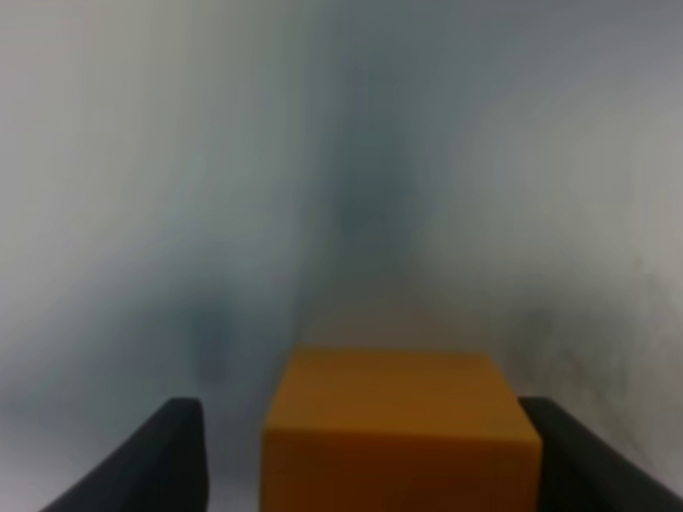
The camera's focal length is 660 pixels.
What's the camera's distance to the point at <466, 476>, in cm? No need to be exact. 9 cm
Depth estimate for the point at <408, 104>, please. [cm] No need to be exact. 12 cm
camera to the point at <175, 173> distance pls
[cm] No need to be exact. 12 cm
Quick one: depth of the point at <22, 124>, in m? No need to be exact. 0.12 m
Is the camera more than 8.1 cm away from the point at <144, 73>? Yep
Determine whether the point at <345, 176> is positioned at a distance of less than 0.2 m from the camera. Yep
